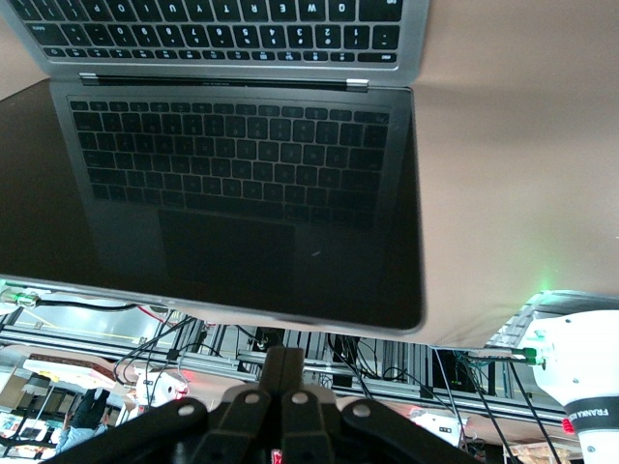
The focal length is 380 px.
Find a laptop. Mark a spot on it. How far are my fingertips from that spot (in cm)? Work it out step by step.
Where the fingertips would meet: pixel (287, 369), depth: about 16.4 cm
Laptop: pixel (239, 132), depth: about 24.5 cm
Forward = object depth - fingertip depth = 24.5 - 16.4 = 8.1 cm
Right of the fingertips: about -3.7 cm
Down from the fingertips: about -12.6 cm
Straight-line distance = sqrt(forward^2 + right^2 + down^2) = sqrt(8.1^2 + (-3.7)^2 + (-12.6)^2) = 15.4 cm
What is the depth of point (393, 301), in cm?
15.6
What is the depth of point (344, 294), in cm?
16.0
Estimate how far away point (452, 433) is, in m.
1.215
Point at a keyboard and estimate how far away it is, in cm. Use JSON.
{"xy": [295, 163], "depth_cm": 22.2}
